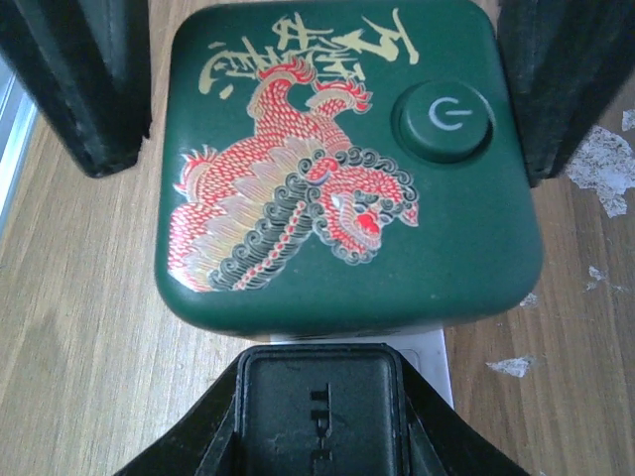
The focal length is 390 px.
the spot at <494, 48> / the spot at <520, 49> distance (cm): 0.4
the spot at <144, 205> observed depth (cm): 16.5
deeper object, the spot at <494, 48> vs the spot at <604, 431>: spot at <604, 431>
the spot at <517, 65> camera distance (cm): 6.1
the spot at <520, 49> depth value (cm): 6.0
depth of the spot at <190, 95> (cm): 6.1
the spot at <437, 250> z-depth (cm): 5.4
